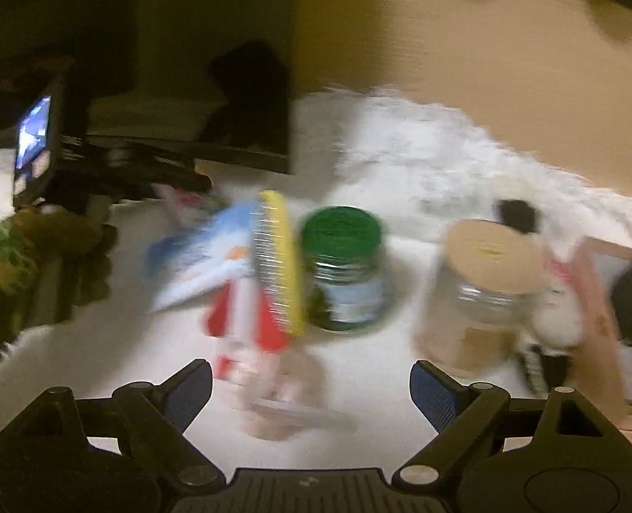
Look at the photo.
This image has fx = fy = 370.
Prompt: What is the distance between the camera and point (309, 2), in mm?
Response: 341 mm

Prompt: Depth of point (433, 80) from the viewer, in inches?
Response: 13.5 in

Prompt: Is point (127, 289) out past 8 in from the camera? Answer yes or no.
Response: Yes

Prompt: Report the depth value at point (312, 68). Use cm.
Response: 37.5 cm

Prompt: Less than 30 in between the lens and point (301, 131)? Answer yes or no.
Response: Yes

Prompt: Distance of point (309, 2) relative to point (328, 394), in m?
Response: 0.387 m

